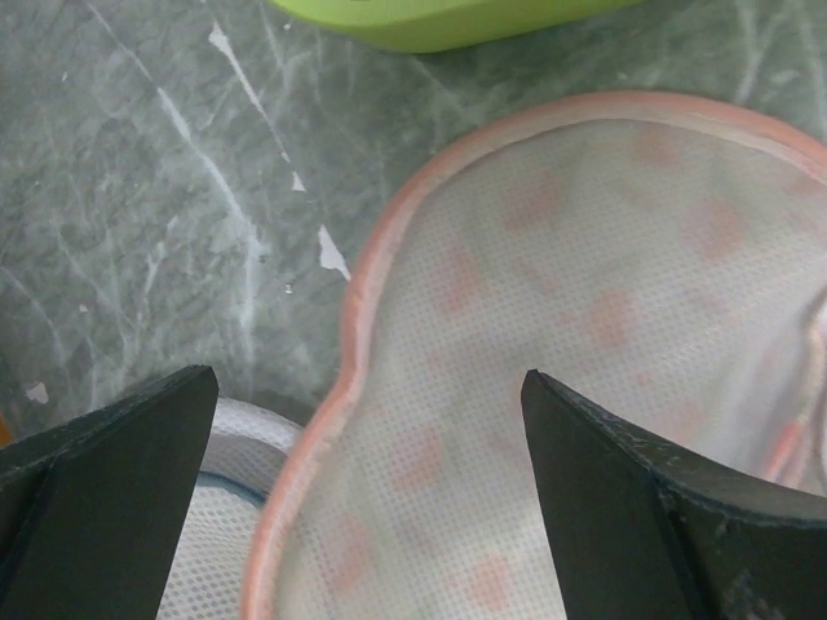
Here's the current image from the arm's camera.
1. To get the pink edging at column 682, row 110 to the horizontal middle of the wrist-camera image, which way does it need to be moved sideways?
Left
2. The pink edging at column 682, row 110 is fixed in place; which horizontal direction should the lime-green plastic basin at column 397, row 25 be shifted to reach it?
Right
